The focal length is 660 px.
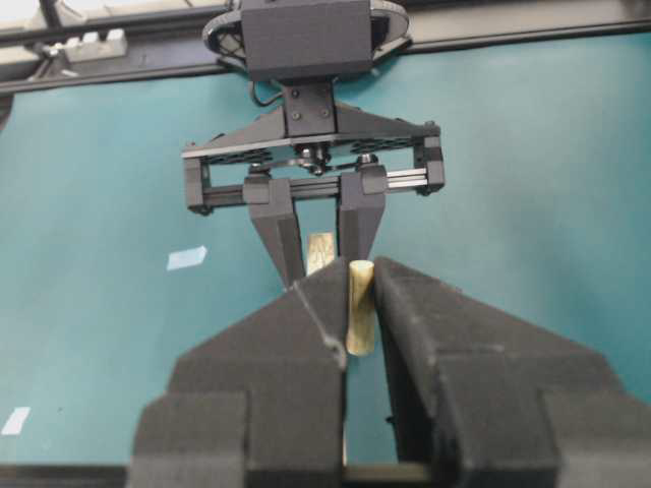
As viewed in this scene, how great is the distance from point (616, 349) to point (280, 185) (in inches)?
8.22

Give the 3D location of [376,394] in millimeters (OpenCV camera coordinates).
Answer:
(30, 78, 361)

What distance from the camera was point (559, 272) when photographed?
0.42m

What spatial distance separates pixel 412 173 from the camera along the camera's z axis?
1.276 ft

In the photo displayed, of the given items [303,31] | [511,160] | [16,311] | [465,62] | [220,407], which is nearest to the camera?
[220,407]

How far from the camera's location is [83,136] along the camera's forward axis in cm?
66.8

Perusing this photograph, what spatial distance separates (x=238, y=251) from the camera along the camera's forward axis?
1.584 ft

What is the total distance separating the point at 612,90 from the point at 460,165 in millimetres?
187

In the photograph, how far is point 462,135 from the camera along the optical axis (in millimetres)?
577

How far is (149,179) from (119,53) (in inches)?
12.71

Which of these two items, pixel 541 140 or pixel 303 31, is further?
pixel 541 140

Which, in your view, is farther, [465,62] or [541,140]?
[465,62]

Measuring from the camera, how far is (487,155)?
0.55 m

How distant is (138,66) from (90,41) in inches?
3.72

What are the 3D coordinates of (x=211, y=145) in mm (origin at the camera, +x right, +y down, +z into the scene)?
(-63, -61, 377)

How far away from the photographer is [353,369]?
0.38 metres

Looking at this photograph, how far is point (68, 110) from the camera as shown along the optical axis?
727mm

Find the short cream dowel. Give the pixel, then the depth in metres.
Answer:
(359, 305), 0.155 metres
